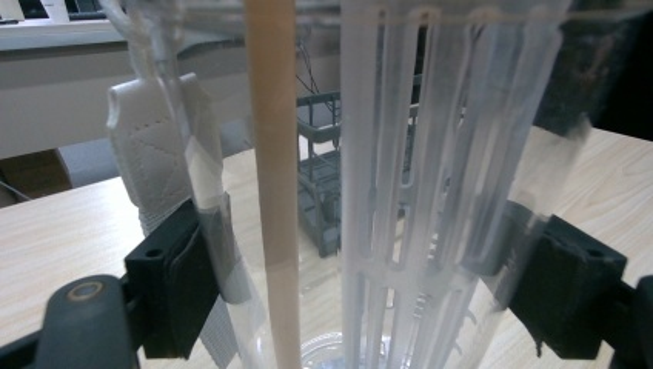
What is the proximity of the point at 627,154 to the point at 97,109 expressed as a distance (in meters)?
1.582

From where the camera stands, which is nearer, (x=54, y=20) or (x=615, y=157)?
(x=615, y=157)

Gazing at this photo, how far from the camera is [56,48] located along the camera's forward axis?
1.153 metres

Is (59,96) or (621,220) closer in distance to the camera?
(621,220)

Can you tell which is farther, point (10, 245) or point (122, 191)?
point (122, 191)

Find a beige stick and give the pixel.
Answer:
[274, 168]

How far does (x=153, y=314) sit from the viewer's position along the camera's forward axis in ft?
0.224

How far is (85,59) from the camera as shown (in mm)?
1210

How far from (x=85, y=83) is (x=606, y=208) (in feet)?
5.091

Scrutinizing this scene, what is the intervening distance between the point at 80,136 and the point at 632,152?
1.643 metres

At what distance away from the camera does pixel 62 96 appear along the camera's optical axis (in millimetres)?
1229

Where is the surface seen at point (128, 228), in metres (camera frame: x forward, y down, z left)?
(0.304, 0.040, 0.181)

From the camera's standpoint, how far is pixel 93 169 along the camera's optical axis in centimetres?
175.7

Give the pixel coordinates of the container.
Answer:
(416,191)

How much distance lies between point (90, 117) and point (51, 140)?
0.533 ft

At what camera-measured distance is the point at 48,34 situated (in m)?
1.106

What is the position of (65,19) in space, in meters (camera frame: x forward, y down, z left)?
(1.190, -0.596, 0.937)

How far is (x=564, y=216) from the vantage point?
1.012 feet

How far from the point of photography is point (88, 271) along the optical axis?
256 mm
